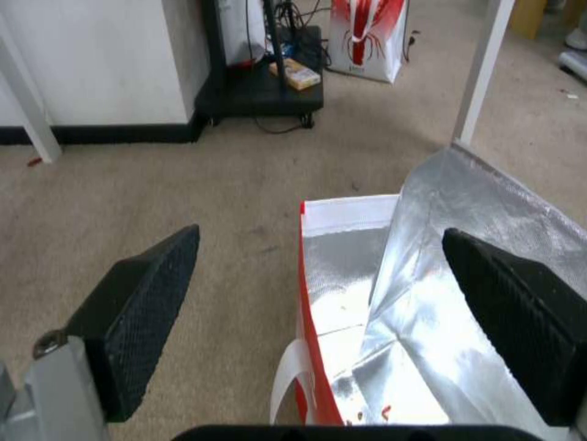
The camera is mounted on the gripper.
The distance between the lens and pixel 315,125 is 965 mm.
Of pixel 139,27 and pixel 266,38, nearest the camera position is pixel 139,27.
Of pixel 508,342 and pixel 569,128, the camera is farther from pixel 569,128.
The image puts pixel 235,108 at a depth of 926 mm.
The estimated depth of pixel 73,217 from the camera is 726 mm.
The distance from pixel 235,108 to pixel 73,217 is 488 mm.
